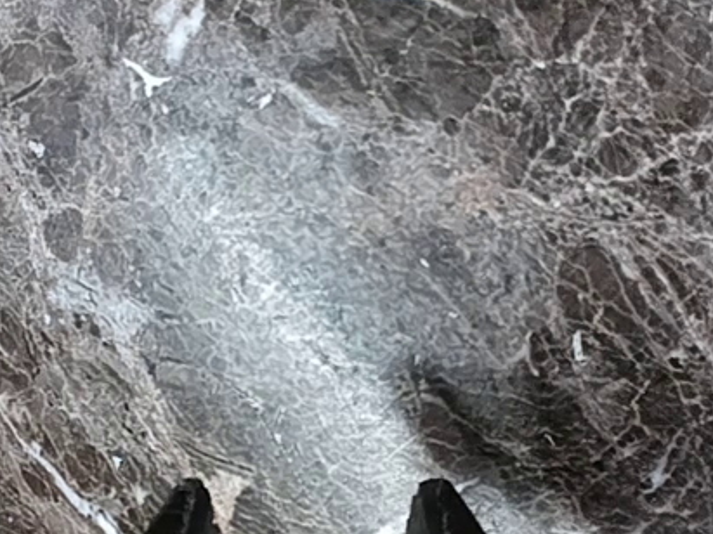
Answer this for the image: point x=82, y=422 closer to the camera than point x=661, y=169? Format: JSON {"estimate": false}
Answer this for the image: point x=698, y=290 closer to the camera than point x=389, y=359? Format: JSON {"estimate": true}
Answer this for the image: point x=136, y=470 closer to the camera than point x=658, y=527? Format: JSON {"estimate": false}
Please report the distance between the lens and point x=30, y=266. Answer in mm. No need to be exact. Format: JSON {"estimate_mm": 161}
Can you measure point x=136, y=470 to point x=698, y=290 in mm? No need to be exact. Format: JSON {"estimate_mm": 146}
